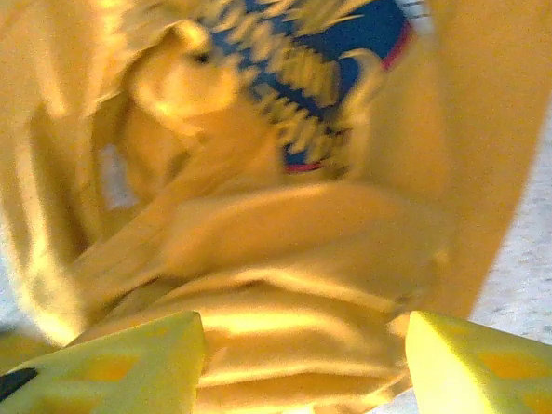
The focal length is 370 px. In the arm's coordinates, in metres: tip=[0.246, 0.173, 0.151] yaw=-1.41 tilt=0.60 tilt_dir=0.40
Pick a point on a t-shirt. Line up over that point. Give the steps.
T-shirt: pixel (298, 237)
Where the gripper would land: (328, 293)
Gap right in the image ≈ -0.015 m
Gap up in the image ≈ 0.024 m
Image right, in the arm's axes = (cos(yaw), sin(yaw)) = (cos(-1.41), sin(-1.41)) = (0.160, -0.987)
Image up, in the arm's axes = (-sin(yaw), cos(yaw)) = (0.987, 0.160)
Move = gap right * image right + gap up * image up = -0.015 * (0.160, -0.987) + 0.024 * (0.987, 0.160) = (0.021, 0.019) m
New position = tip + move = (0.246, 0.173) + (0.021, 0.019) = (0.267, 0.192) m
Length of the move = sqrt(0.021^2 + 0.019^2) = 0.028 m
Lined up already (within 0.02 m)? 0.028 >= 0.02, so no
